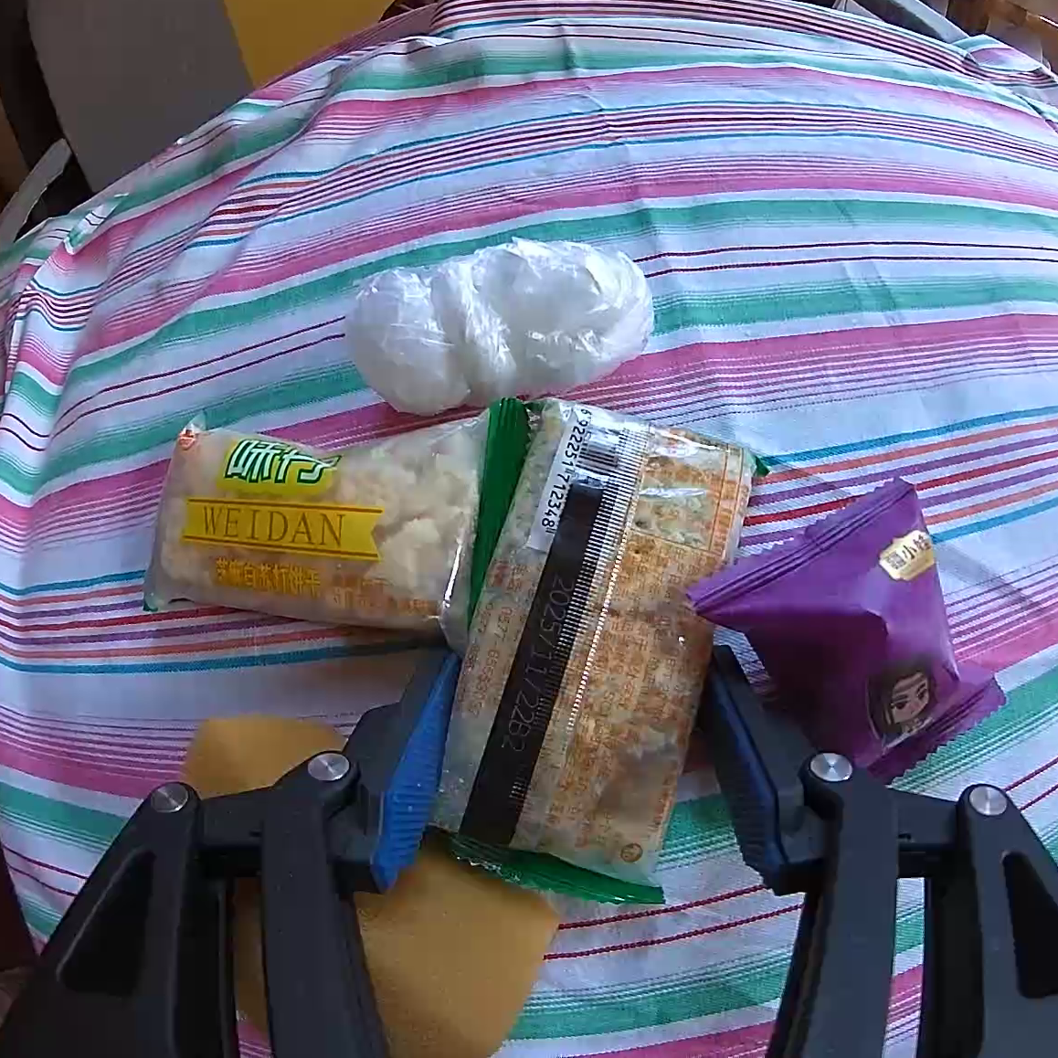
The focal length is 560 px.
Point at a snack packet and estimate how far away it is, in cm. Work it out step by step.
Pixel: (587, 655)
Edge pixels: (476, 612), (705, 668)
Apparent size = sqrt((705 - 476)^2 + (668 - 612)^2) = 236 px
True size ≈ 4.7 cm
Depth = focal length * true size / apparent size = 560 * 4.7 / 236 = 11.2 cm
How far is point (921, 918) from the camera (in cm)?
9.1
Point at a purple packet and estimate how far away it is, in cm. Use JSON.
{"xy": [841, 610], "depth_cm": 9.1}
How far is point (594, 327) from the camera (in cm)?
13.0
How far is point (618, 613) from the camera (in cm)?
11.0
